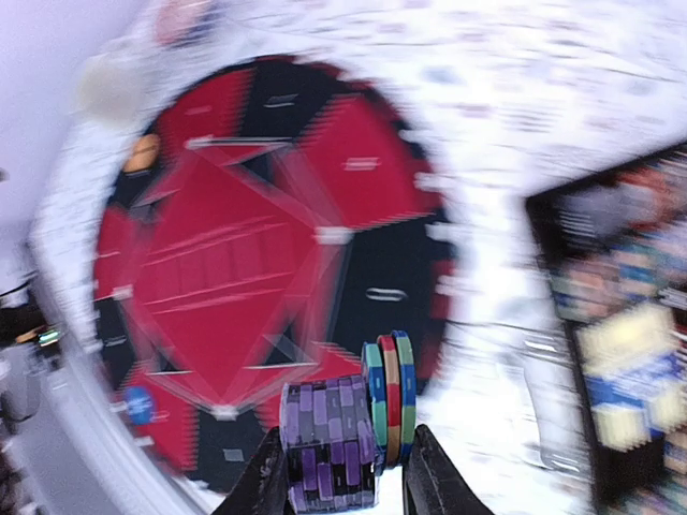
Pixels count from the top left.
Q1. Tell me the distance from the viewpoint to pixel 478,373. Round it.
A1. 25 cm

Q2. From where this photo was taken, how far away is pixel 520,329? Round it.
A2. 25 cm

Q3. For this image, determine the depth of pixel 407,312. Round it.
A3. 27 cm

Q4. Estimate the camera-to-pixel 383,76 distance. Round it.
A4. 31 cm

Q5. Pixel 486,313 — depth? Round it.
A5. 26 cm

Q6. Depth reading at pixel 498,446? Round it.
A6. 24 cm

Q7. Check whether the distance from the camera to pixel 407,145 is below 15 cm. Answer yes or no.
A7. No

